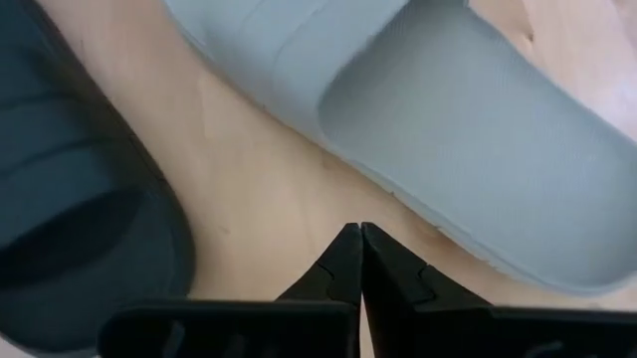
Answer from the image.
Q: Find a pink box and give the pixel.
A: pink box not found
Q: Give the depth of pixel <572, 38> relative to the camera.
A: ~7 in
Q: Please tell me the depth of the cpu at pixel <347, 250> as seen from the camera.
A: no cpu visible
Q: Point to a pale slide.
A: <449, 129>
